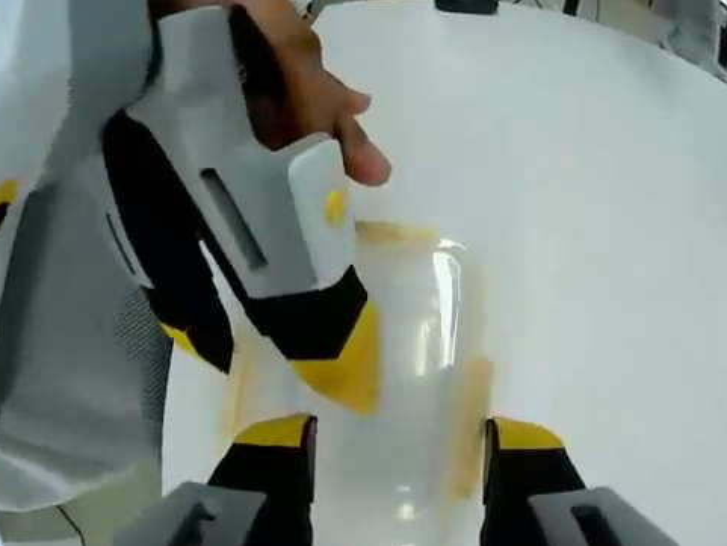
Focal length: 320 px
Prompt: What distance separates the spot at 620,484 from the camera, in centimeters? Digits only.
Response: 13.4

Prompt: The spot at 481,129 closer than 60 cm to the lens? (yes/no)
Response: Yes

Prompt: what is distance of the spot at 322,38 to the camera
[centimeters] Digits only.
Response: 36.9

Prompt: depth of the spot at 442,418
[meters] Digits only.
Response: 0.184

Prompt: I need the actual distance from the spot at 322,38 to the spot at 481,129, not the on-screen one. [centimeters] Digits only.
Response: 29.2

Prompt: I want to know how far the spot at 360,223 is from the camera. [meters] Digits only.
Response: 0.243

